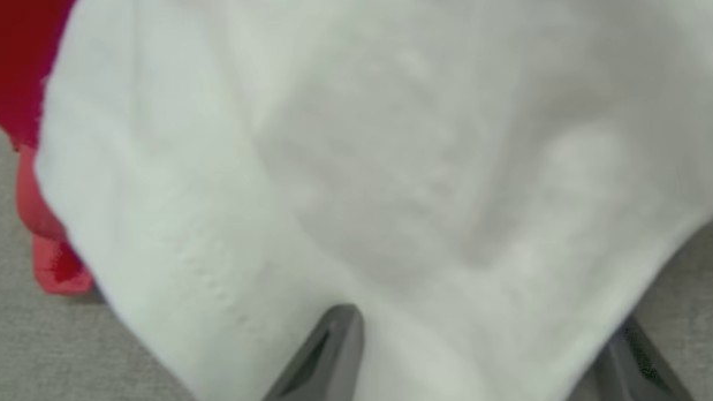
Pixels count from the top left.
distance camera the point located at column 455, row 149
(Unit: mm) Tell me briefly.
Approximately 90 mm.
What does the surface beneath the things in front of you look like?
It is a plain grey surface with a texture like woven fabric.
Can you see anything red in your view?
Yes, there is something red at the left edge of the view.
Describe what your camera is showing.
A blurry, close-up piece of white cloth or similar soft material fills most of the view, with something red at the left, a grey surface behind, and the dark grey gripper fingers at the bottom.
